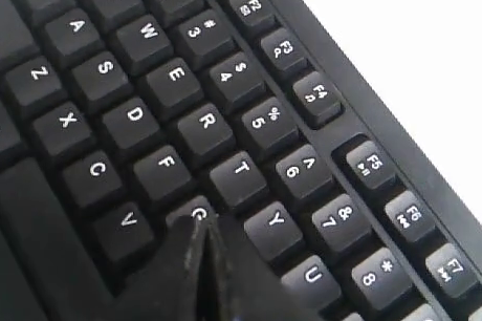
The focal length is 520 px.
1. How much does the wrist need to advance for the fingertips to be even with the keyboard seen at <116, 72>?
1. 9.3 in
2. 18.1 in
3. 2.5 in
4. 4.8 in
3. 2.5 in
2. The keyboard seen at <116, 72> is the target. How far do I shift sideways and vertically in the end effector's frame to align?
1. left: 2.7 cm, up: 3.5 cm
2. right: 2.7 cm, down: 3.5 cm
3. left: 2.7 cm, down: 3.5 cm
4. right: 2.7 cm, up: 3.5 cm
1. left: 2.7 cm, up: 3.5 cm
